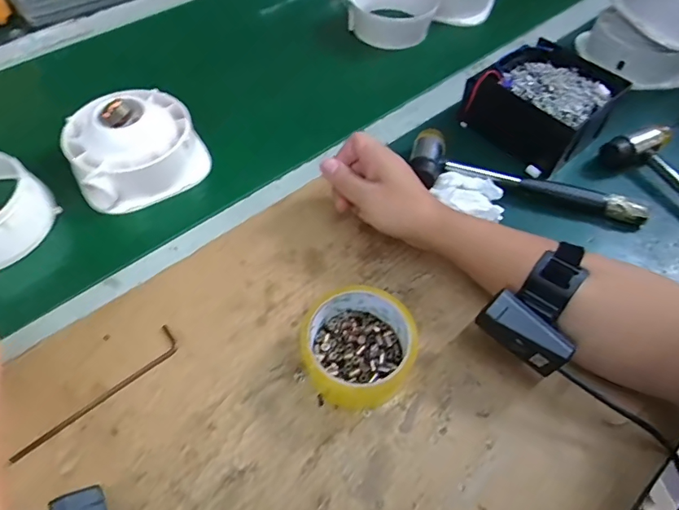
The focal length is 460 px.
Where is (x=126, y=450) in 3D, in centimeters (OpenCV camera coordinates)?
(-16.1, 14.8, 34.6)

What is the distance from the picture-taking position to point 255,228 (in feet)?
1.520

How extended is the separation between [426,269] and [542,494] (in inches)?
8.07

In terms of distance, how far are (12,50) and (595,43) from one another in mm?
816

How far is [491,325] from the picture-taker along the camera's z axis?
0.358 meters

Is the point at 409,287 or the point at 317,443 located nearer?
the point at 317,443

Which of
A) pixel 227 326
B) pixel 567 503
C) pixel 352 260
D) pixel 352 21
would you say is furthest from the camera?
pixel 352 21

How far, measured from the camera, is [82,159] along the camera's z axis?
1.543 feet

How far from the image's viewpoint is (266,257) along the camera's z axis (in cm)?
44.6

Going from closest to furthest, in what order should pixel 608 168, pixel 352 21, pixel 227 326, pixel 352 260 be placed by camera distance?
pixel 227 326 < pixel 352 260 < pixel 608 168 < pixel 352 21

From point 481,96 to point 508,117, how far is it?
0.040 meters

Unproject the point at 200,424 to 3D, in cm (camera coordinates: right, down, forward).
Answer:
(-10.9, 13.3, 36.0)

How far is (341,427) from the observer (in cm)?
36.3

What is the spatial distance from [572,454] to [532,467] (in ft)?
0.115

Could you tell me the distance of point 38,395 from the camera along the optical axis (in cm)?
35.8

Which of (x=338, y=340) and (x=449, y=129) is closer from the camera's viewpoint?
(x=338, y=340)

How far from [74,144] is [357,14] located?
0.426 m

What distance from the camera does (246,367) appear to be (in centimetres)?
38.5

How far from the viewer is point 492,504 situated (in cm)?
33.2

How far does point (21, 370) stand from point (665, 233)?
2.033ft

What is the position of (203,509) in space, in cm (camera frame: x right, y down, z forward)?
(-9.7, 18.2, 32.7)

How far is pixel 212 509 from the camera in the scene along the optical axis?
32.7cm

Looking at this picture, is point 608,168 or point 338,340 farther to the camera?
point 608,168
